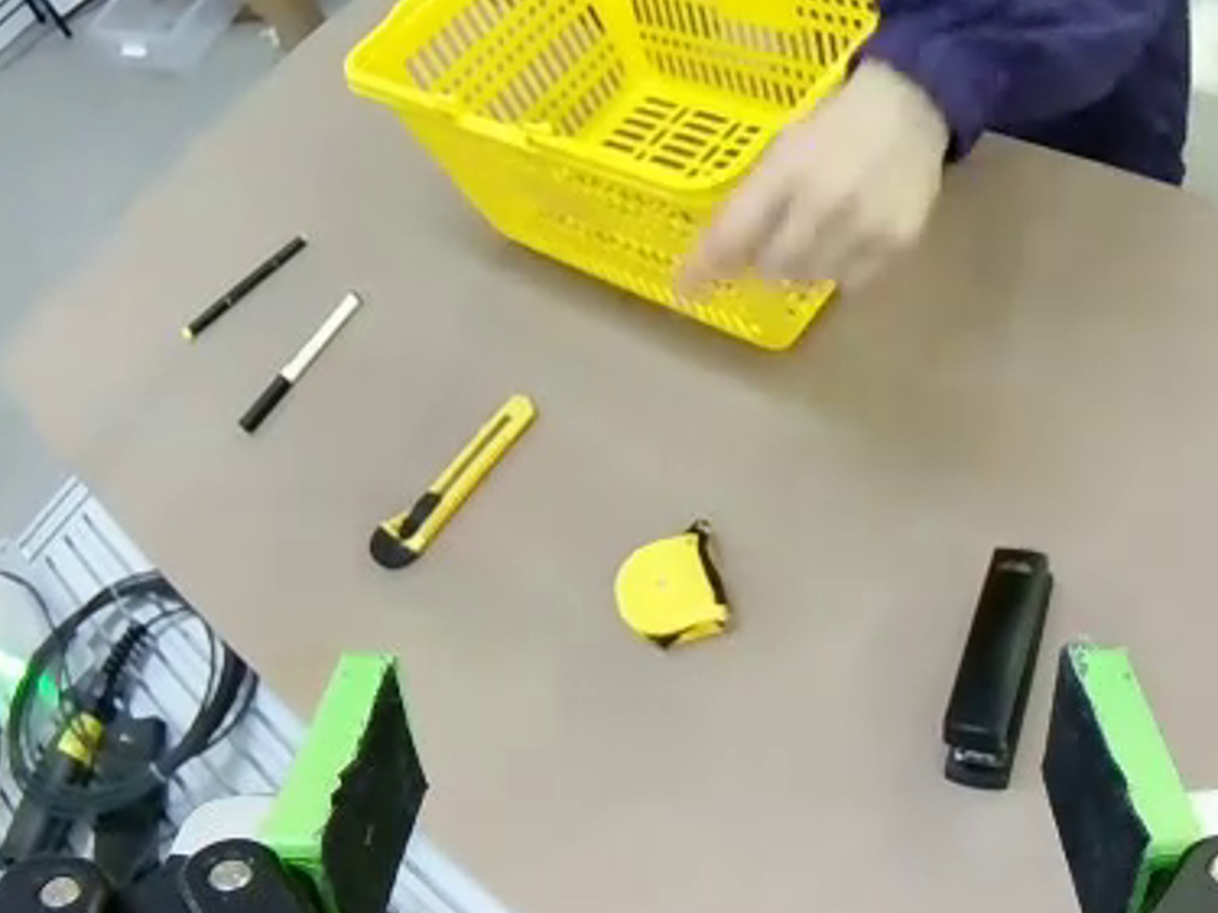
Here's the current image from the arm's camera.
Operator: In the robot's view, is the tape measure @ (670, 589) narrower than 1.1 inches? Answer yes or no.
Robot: no
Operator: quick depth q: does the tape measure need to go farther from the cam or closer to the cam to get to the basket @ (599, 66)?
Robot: farther
